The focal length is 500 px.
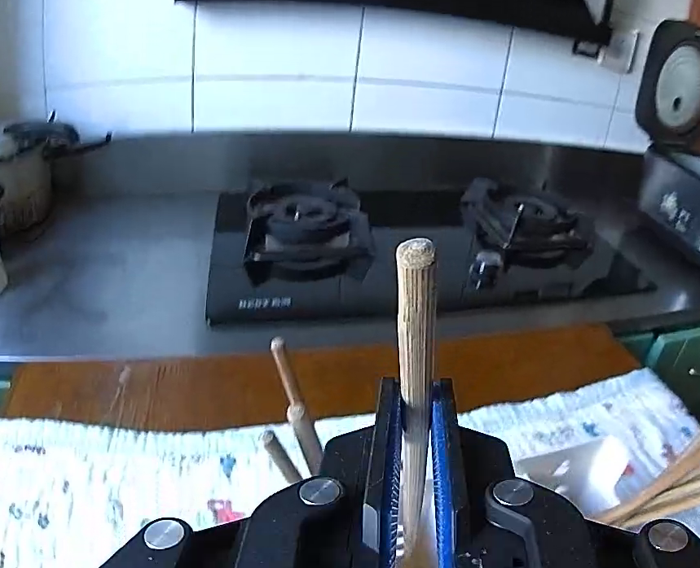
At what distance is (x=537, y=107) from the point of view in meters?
1.05

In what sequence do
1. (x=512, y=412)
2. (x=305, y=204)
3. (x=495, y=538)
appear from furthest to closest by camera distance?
(x=305, y=204)
(x=512, y=412)
(x=495, y=538)

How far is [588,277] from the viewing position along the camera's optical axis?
0.80 meters

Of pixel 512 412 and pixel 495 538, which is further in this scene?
pixel 512 412

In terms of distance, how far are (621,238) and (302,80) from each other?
0.73 meters

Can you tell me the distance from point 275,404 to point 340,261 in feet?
1.08

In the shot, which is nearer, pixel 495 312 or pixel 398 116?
pixel 495 312

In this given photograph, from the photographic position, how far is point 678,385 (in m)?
0.80

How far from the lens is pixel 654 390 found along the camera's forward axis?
0.53m

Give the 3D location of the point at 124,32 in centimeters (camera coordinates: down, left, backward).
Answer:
(-47.4, 45.2, -81.4)

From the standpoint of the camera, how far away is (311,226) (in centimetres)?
78.9

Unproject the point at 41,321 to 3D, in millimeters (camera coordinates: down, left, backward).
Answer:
(54, 430, -600)

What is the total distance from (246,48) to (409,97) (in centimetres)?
35.1

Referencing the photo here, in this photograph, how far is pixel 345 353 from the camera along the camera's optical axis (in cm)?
58.4

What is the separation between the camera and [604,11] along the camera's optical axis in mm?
870

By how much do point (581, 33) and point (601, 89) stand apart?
0.20 metres

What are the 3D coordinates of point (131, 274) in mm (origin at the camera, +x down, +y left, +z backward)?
(-12, 333, -714)

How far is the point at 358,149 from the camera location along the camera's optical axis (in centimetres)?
101.0

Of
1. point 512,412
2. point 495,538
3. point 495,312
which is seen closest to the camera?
point 495,538

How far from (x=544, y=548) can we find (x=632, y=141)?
52.97 inches

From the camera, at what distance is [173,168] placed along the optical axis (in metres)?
0.96

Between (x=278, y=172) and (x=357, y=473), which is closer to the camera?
(x=357, y=473)

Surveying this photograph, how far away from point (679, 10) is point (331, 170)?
3.234 ft
